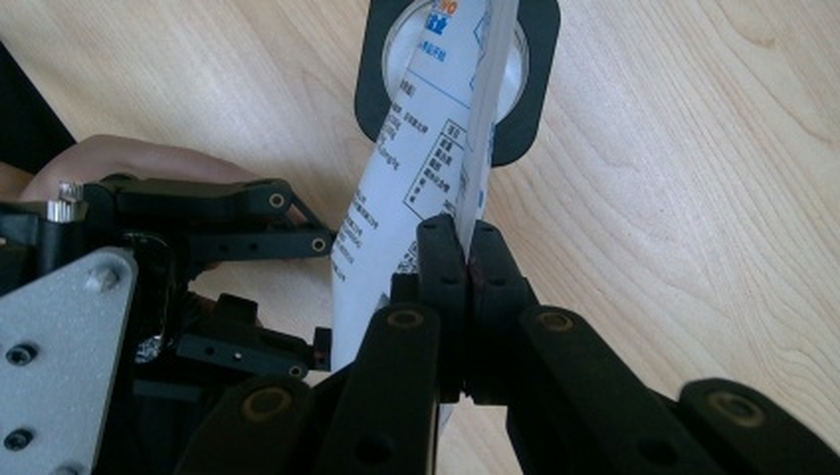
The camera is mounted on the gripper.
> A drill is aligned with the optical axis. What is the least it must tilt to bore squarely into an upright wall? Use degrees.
82°
